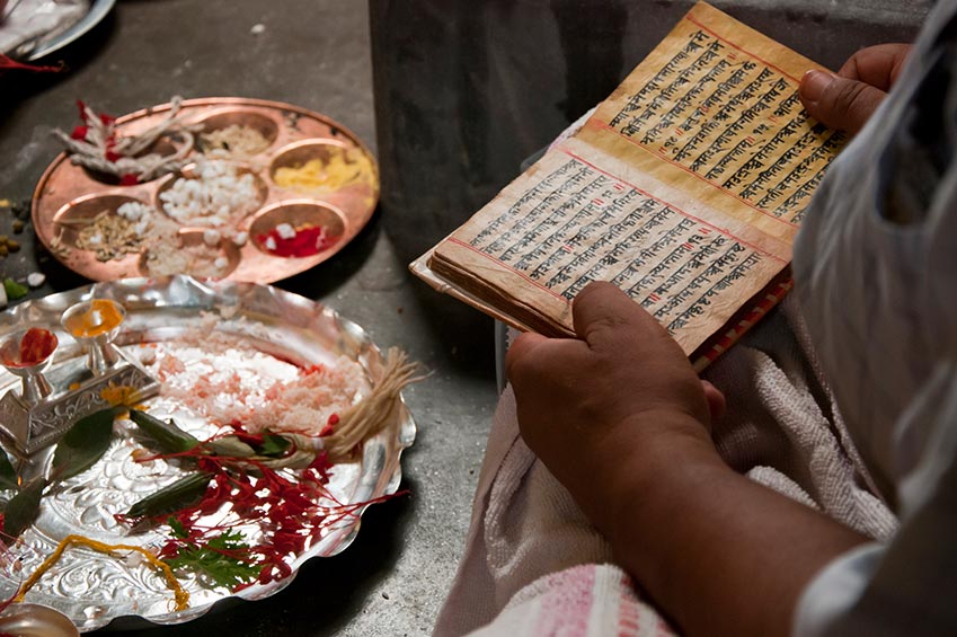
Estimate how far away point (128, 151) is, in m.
1.37
